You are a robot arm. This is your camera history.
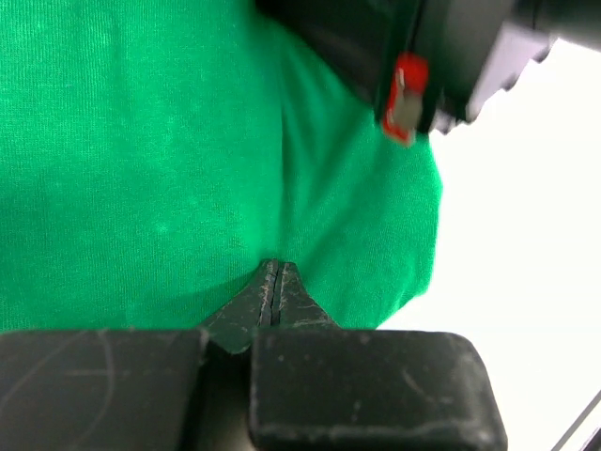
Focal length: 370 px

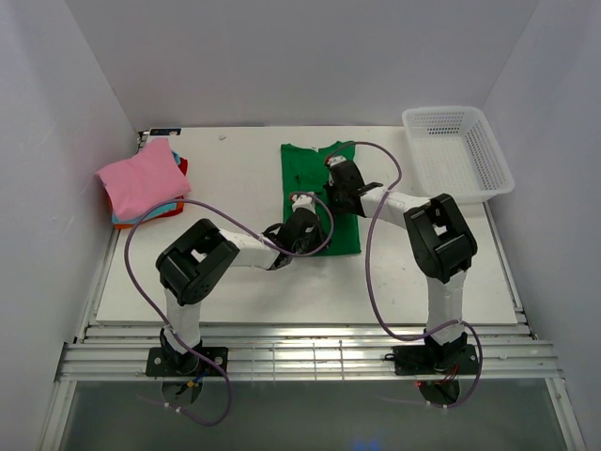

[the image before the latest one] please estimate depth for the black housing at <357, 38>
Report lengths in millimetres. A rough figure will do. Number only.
107
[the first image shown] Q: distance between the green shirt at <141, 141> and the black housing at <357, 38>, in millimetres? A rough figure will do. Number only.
73
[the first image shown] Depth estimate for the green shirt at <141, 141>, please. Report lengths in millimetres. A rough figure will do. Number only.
116
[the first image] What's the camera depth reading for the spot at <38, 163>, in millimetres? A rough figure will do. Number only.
103
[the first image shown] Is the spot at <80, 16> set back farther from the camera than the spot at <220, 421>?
yes
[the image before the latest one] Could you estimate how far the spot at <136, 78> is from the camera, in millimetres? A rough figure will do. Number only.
112
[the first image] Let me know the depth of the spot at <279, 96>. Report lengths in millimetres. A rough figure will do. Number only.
143
